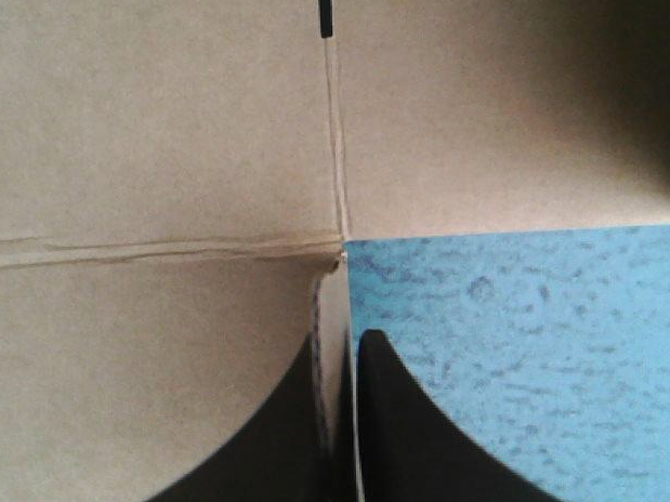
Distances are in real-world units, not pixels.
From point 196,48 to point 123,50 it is 0.9 inches.
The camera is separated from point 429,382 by 7.6 inches.
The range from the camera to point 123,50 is 6.6 inches.
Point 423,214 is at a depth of 7.1 inches.
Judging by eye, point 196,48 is 6.6 inches from the camera.
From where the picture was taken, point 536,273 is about 7.5 inches away.
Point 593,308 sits 7.6 inches from the camera.
